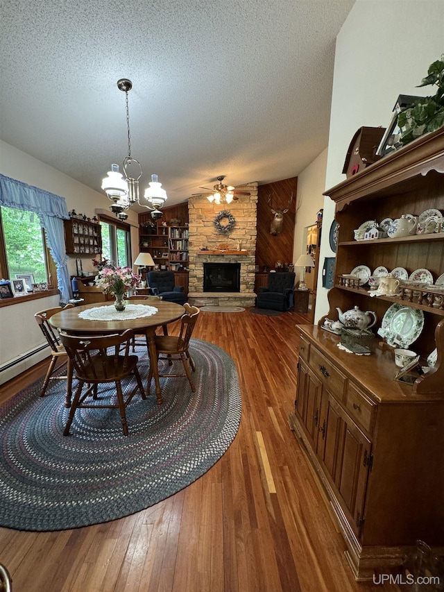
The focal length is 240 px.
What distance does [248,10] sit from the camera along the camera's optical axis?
1646 millimetres

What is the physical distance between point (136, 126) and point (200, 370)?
2.89m

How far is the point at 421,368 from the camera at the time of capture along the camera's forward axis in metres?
1.07

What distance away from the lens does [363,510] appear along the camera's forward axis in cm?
101

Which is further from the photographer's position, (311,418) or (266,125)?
(266,125)

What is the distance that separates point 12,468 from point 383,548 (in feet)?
6.88

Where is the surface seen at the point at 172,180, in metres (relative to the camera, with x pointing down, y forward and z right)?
(-2.30, 4.75, -0.98)

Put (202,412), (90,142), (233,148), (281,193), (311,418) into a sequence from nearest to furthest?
(311,418)
(202,412)
(90,142)
(233,148)
(281,193)

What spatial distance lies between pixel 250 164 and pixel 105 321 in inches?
163

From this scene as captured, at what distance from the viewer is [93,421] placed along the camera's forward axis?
6.50 feet

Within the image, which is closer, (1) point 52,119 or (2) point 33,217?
(1) point 52,119

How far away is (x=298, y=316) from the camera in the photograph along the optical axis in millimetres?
5422

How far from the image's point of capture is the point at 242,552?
43.6 inches

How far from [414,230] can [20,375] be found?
3.74 m

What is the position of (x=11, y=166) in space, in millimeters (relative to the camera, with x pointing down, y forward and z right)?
(-1404, 2594, -2279)

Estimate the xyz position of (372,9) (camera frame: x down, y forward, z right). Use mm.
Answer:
(-1875, 1568, 983)

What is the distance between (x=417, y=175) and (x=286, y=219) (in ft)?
19.5

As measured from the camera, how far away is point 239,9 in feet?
5.33

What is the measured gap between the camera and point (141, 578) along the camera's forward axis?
102 centimetres

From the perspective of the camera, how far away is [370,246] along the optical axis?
157 centimetres

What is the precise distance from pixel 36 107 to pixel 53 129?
15.3 inches

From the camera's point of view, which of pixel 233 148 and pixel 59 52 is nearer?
pixel 59 52

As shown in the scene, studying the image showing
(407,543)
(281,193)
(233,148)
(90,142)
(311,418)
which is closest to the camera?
(407,543)
